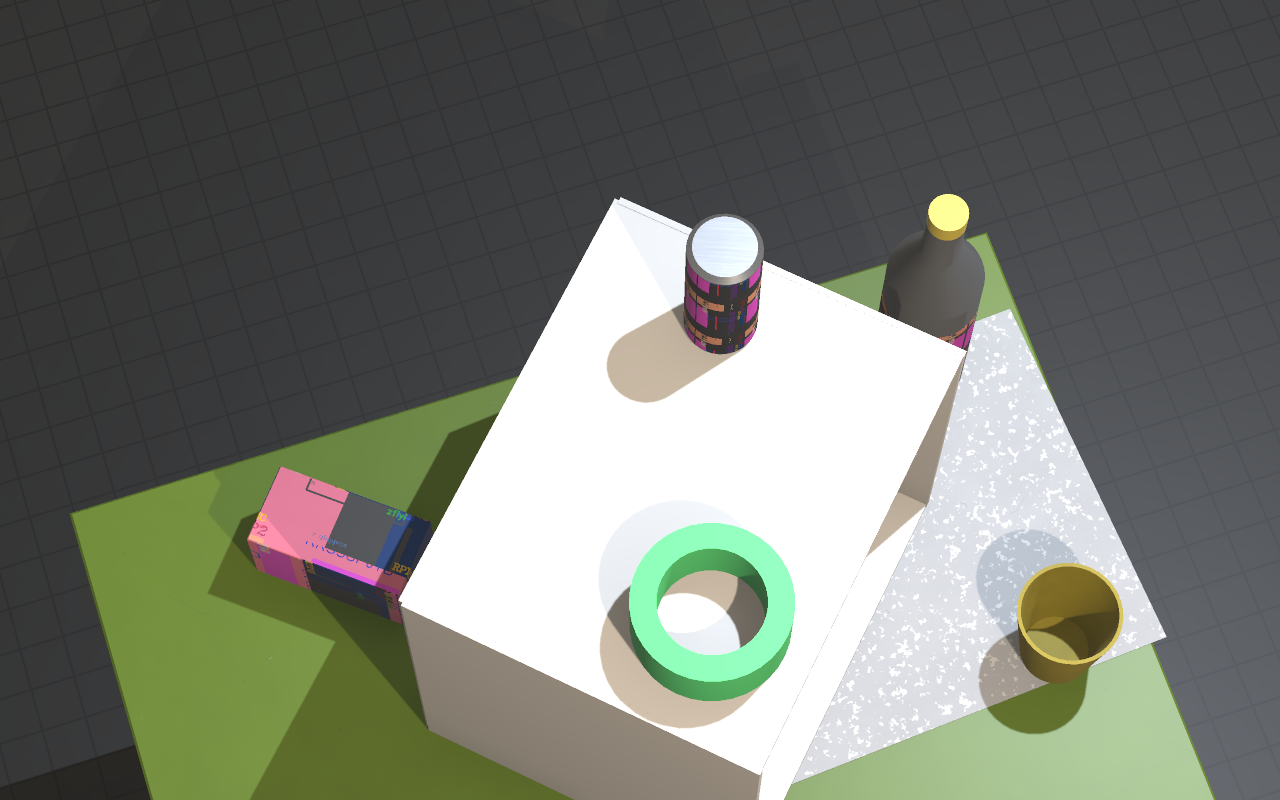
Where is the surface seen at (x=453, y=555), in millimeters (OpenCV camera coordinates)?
(-130, 109, 2283)

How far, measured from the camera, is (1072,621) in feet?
8.531

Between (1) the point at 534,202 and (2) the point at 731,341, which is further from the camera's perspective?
(1) the point at 534,202

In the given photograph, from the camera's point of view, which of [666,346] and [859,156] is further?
[859,156]

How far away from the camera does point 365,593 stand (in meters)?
2.561

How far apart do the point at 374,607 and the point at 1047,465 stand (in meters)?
0.556

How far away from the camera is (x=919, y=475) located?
2.584 m

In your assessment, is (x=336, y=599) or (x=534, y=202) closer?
(x=336, y=599)

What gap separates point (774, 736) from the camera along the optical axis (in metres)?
2.236

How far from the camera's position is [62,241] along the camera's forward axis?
338.9cm

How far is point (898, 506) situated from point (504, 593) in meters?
0.474

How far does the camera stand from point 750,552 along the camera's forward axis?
2233 millimetres

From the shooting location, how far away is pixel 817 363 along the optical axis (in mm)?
2335

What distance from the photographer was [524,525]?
2291mm

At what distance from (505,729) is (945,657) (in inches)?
14.73

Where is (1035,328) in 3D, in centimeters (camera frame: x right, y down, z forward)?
(40.6, -7.3, 335.5)

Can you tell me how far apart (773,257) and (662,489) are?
3.641 ft

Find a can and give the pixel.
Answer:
(722, 283)
